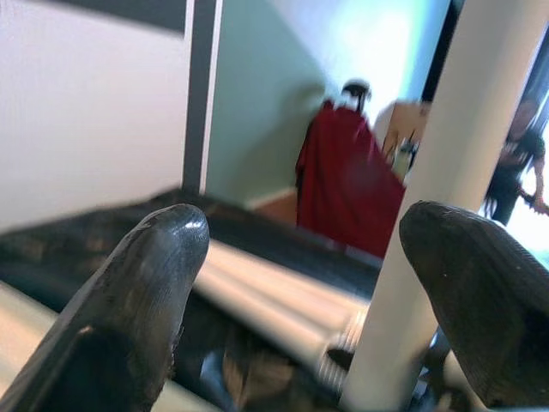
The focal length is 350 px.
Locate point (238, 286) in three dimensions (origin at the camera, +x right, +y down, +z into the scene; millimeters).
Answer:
(-51, 104, 447)

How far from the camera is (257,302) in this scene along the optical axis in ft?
1.376

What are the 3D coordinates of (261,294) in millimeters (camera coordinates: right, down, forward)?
(-22, 112, 437)

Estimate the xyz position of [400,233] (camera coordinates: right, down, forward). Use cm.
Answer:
(3.6, 0.8, 10.3)

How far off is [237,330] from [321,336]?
0.099 meters

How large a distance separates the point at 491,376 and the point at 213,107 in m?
0.901

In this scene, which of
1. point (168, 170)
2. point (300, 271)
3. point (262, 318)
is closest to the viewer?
point (262, 318)

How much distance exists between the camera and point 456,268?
0.246 feet

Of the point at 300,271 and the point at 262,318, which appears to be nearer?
the point at 262,318

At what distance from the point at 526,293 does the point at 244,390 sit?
317 millimetres

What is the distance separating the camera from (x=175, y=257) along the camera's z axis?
0.078 metres

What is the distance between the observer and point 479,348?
69 mm

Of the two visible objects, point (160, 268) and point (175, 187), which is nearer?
point (160, 268)

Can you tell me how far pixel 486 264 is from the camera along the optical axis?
0.221 ft

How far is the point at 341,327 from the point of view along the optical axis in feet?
1.306

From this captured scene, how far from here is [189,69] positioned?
2.534 ft

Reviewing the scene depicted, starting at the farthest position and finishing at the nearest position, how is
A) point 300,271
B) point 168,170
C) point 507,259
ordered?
point 168,170 → point 300,271 → point 507,259

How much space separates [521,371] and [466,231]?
2.7 centimetres

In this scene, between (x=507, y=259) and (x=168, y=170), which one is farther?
(x=168, y=170)

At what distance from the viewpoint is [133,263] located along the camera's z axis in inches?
2.60

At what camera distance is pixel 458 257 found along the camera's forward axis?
0.074 metres

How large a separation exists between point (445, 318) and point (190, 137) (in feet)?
2.685

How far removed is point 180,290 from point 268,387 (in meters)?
0.300
